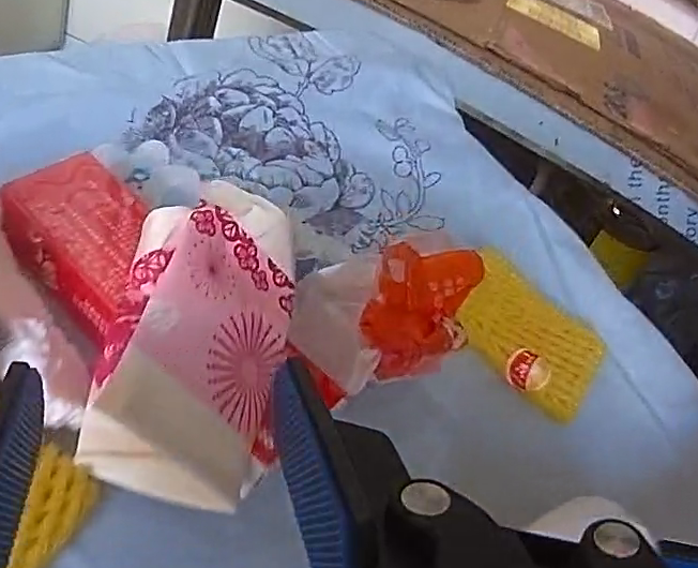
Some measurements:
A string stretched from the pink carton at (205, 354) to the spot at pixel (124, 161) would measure 0.142 m.
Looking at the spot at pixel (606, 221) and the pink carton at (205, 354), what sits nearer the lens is the pink carton at (205, 354).
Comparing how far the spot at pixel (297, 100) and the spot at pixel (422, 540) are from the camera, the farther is the spot at pixel (297, 100).
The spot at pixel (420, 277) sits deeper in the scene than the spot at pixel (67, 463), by 0.046 m.
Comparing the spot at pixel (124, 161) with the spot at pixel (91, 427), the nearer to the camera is the spot at pixel (91, 427).
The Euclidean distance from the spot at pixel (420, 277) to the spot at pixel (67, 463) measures 0.121 m.
